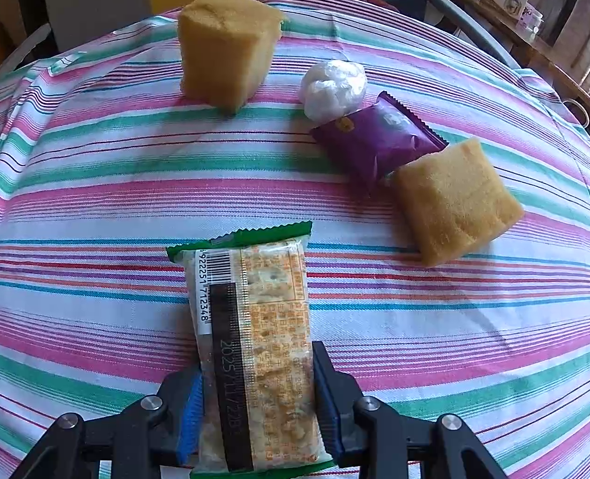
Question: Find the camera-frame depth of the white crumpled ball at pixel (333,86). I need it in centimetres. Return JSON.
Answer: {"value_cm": 14.7}

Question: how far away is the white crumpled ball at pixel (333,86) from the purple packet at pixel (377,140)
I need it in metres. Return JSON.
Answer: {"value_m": 0.040}

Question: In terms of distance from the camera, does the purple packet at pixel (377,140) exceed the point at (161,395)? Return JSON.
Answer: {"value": true}

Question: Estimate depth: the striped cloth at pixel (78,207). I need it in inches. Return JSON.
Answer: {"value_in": 5.5}

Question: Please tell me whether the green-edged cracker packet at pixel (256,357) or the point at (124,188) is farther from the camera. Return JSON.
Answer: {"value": "point at (124,188)"}

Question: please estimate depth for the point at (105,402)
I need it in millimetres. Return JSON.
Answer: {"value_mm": 96}

